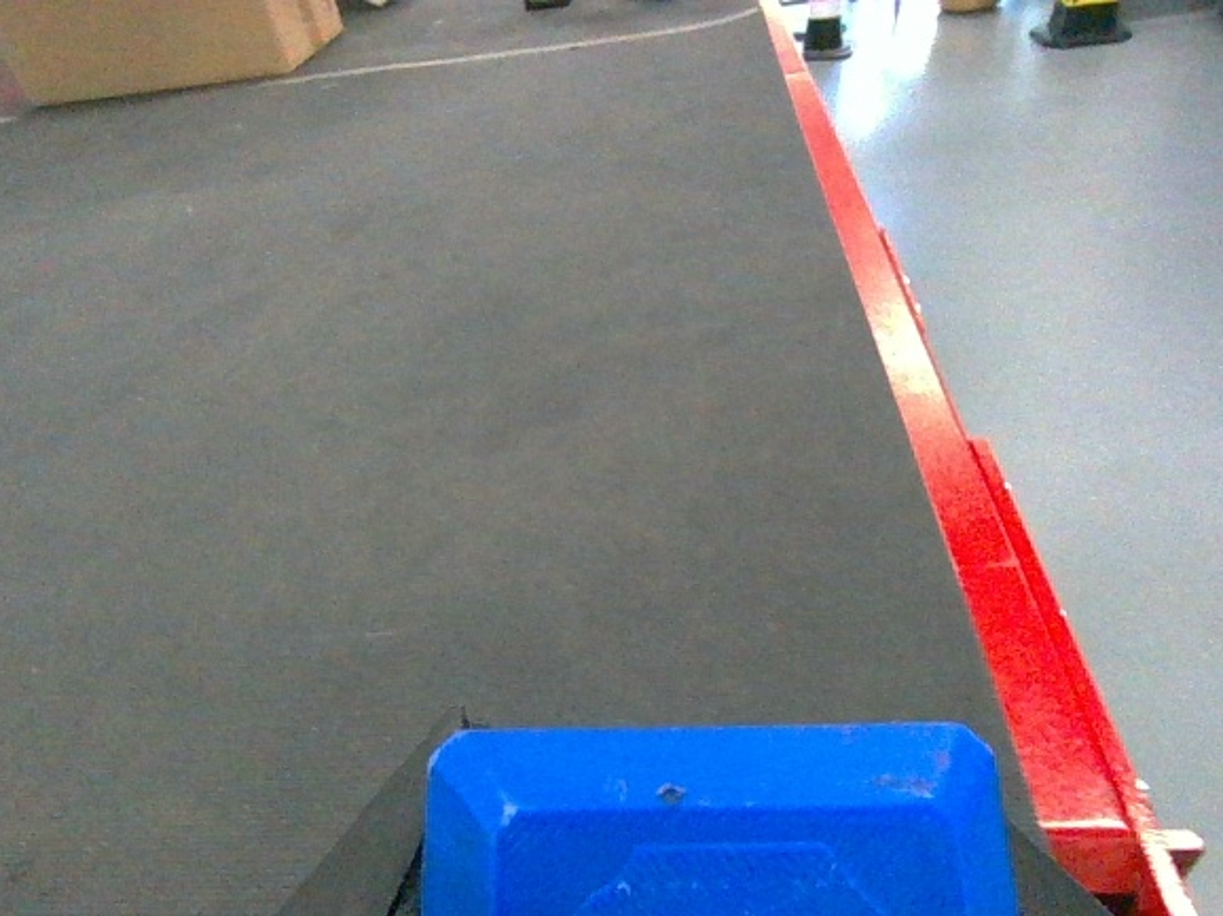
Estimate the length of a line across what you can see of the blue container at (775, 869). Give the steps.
True size ≈ 4.6 cm
Endpoints: (424, 869), (1010, 869)
Apparent size = 1010 - 424 = 586 px
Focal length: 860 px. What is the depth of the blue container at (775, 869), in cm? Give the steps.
Distance from the camera = focal length × true size / apparent size = 860 × 4.6 / 586 = 6.8 cm
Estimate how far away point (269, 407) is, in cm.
58.4
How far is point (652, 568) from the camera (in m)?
0.418
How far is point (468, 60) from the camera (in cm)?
126.2
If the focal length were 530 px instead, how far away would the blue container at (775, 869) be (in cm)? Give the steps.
Distance from the camera = focal length × true size / apparent size = 530 × 4.6 / 586 = 4.2 cm
